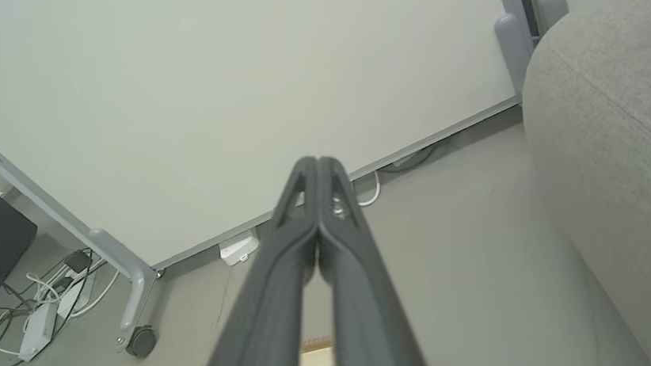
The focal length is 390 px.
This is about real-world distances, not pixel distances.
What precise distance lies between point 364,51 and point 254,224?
46.3cm

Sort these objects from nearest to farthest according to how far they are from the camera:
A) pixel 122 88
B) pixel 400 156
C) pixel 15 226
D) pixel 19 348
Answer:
pixel 122 88, pixel 400 156, pixel 19 348, pixel 15 226

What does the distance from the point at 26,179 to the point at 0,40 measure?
0.998ft

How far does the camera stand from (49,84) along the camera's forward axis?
0.66 meters

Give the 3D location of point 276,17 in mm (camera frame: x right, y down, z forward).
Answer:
(-81, -268, 607)

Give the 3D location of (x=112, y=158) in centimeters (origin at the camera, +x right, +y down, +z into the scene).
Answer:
(-42.9, -4.8, 76.5)

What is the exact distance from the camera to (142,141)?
0.74 m

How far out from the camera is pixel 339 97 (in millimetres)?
701

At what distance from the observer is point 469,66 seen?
2.209ft

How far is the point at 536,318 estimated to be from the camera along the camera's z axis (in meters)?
0.53

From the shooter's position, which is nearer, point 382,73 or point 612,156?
point 612,156

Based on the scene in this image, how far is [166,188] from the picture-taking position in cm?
82.0

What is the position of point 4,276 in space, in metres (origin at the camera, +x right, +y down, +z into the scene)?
(-1.468, 0.428, 1.743)

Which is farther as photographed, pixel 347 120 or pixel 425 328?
pixel 347 120

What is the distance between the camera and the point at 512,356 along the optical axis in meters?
0.51

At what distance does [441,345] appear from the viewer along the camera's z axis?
1.854 feet

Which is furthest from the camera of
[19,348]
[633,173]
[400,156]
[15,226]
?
[15,226]

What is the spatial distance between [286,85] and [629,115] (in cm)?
52.4

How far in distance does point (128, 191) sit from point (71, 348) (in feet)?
1.81

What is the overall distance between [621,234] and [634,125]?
0.259 feet

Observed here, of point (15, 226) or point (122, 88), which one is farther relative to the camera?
point (15, 226)

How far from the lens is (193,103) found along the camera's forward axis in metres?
0.70

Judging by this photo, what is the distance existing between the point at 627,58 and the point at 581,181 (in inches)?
3.92
